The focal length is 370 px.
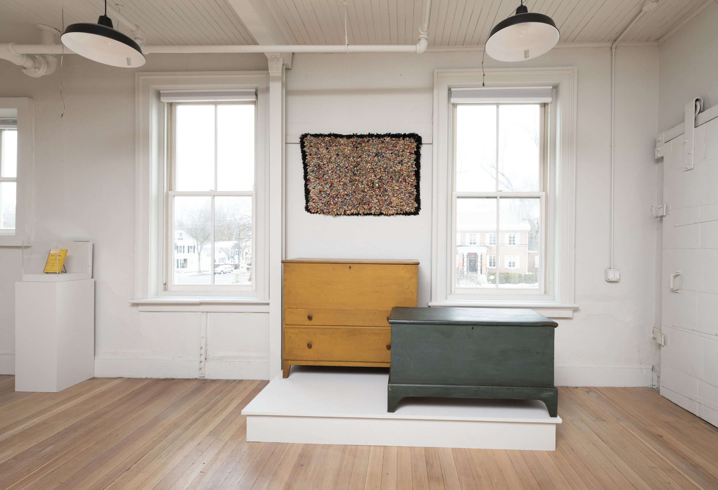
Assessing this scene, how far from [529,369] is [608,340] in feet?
5.12

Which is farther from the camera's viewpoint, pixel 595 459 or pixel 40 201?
pixel 40 201

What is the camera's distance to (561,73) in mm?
3314

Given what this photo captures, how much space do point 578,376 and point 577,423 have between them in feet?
2.73

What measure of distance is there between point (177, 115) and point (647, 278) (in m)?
4.70

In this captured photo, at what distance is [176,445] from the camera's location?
2305 mm

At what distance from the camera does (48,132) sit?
3592mm

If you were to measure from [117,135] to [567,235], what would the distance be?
4.33 m

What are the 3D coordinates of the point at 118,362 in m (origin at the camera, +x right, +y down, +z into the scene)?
(-2.29, 1.12, 3.51)

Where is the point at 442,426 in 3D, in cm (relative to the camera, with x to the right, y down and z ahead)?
(52, 113, 230)

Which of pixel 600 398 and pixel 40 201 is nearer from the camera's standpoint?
pixel 600 398

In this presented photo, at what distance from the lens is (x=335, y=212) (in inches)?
135

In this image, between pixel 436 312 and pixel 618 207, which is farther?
pixel 618 207

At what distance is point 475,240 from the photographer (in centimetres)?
351

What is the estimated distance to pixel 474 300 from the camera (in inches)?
134

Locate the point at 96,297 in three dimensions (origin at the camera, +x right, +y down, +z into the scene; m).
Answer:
(-2.54, 0.50, 3.56)

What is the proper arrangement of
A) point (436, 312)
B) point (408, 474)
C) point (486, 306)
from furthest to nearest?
point (486, 306) > point (436, 312) > point (408, 474)

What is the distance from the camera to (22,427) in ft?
8.21

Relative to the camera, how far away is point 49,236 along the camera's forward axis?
11.8 ft

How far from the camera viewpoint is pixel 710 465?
2.09 meters

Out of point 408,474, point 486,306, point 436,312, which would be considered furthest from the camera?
point 486,306

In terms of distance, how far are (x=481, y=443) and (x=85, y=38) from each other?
10.8ft

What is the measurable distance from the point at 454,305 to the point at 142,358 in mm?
2979
